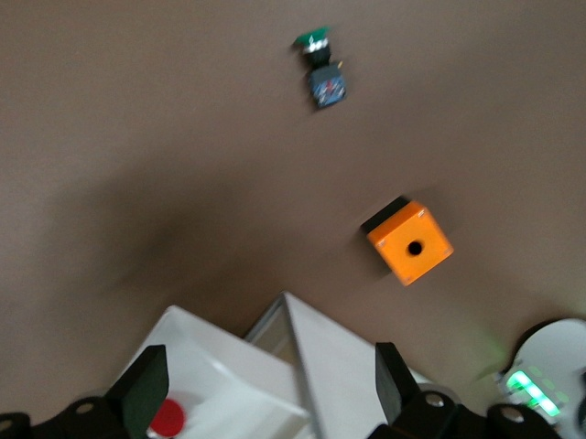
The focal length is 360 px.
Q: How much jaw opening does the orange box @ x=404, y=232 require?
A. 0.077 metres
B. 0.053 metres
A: A.
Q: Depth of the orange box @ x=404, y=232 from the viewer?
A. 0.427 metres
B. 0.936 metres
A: A.
